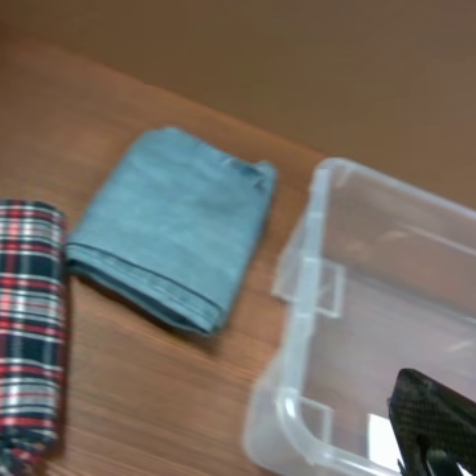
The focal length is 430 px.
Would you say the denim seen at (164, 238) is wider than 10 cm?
yes
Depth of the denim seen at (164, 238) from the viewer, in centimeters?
It's 42.1 cm away.
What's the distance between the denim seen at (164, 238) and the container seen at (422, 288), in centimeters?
They're about 31.5 cm apart.
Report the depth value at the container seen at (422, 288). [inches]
Maybe 19.8 in.
